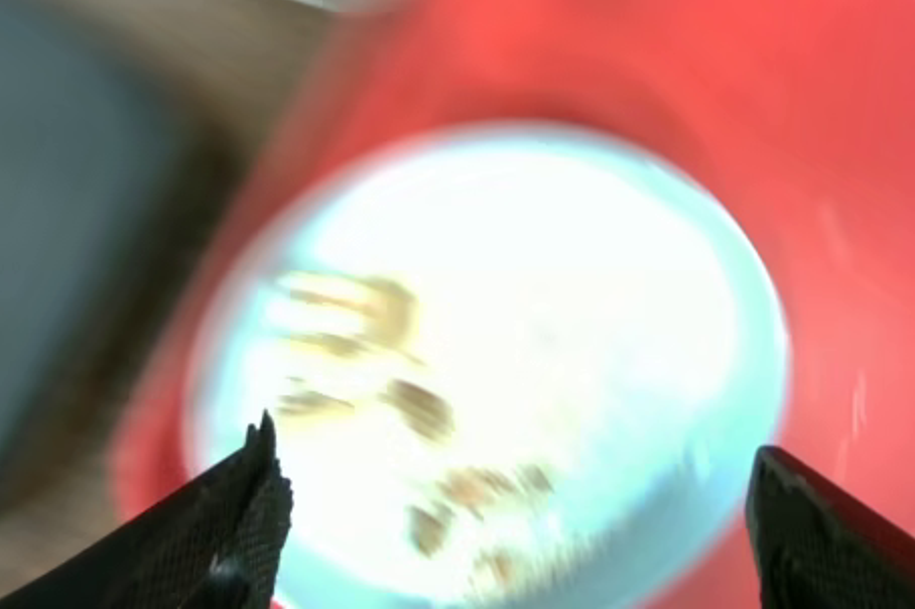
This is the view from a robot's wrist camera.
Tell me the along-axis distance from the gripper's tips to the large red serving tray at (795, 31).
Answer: 14.8 cm
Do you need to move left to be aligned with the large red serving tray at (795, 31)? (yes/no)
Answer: No
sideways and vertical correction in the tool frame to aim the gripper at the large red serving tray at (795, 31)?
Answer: Right by 9.0 cm / up by 4.3 cm
